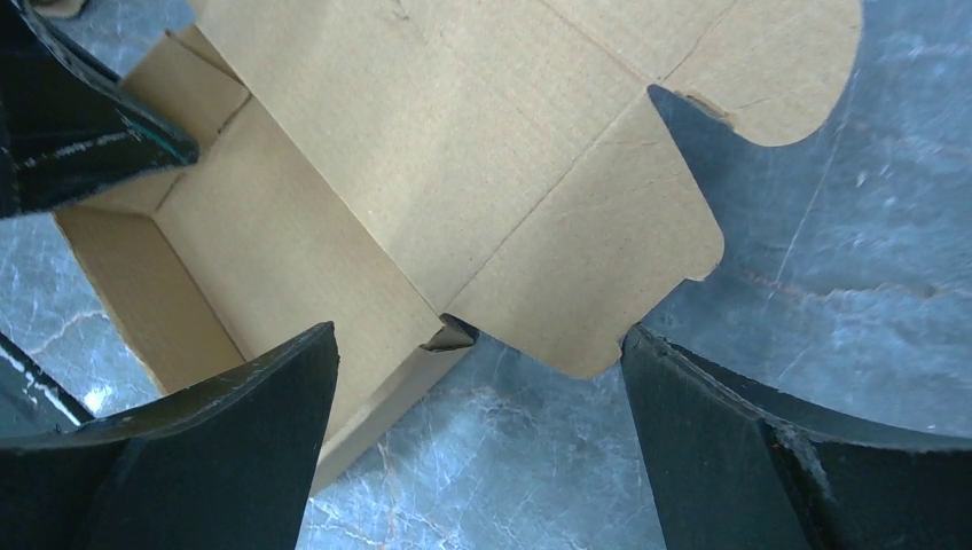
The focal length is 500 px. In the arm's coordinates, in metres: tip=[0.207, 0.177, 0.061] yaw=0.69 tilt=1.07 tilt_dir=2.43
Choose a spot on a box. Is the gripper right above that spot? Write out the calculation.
Box: pixel (440, 177)
Spot straight below the gripper: (488, 333)
Offset right in the picture ≈ -0.013 m
Offset up in the picture ≈ 0.051 m
Picture right, in the arm's axes = (cos(yaw), sin(yaw)) = (cos(0.69), sin(0.69)) = (0.771, 0.637)
Picture up, in the arm's axes = (-sin(yaw), cos(yaw)) = (-0.637, 0.771)
Move = offset right * picture right + offset up * picture up = -0.013 * (0.771, 0.637) + 0.051 * (-0.637, 0.771) = (-0.043, 0.031) m
Target = tip + move = (0.207, 0.177) + (-0.043, 0.031) = (0.164, 0.208) m
Length of the move = sqrt((-0.043)^2 + 0.031^2) = 0.053 m
Lined up (within 0.02 m)? 0.053 >= 0.02, so no
